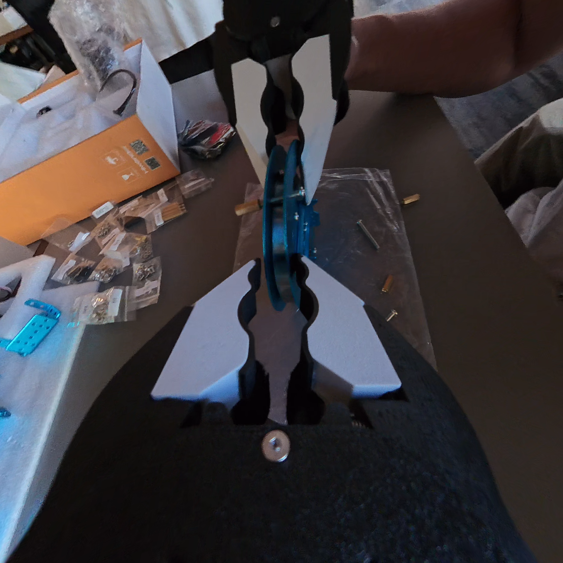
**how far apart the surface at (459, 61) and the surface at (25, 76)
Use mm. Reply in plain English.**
They're about 3422 mm apart.

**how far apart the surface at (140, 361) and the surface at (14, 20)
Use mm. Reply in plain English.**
They're about 3087 mm apart.

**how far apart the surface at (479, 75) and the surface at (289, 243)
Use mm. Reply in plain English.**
They're about 343 mm apart.

